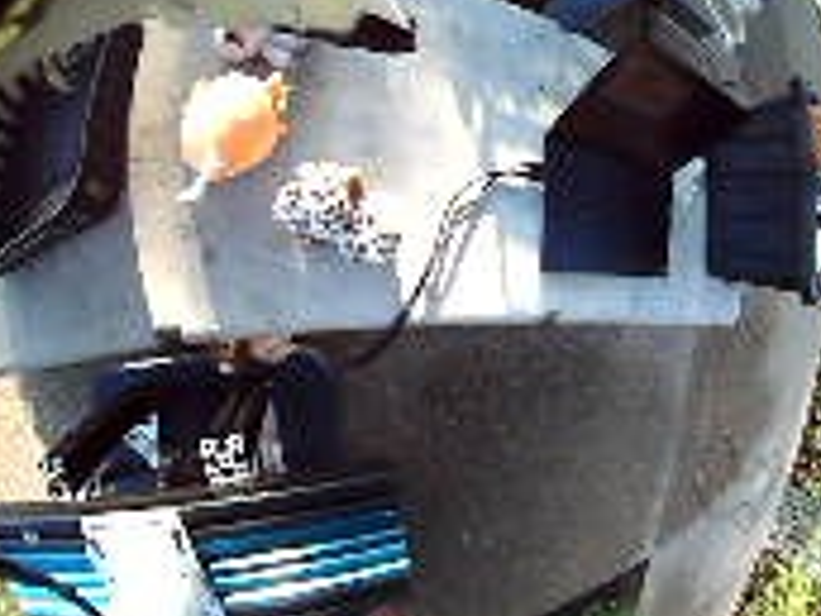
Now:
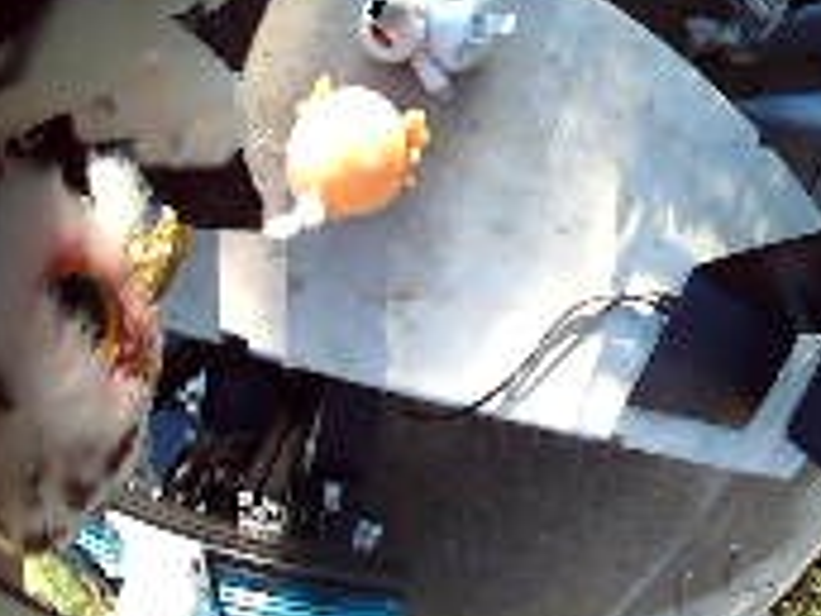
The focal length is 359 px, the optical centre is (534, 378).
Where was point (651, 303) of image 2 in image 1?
[521, 174]
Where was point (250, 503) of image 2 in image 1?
[215, 453]
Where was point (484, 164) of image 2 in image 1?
[339, 107]
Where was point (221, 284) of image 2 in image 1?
[147, 283]
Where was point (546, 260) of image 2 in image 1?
[416, 165]
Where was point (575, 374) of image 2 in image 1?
[484, 257]
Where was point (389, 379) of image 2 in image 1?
[314, 316]
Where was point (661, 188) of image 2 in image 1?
[489, 82]
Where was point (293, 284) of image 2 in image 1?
[208, 256]
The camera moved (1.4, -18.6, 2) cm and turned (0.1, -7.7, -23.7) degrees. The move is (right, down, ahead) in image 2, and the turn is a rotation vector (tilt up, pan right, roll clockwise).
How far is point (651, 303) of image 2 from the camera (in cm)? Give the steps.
Same point in image 1: (521, 174)
Lens distortion: too large to triangulate
Depth ~ 50.2 cm
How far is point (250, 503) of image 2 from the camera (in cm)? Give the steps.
Same point in image 1: (215, 453)
Lens distortion: too large to triangulate
Depth ~ 30.7 cm
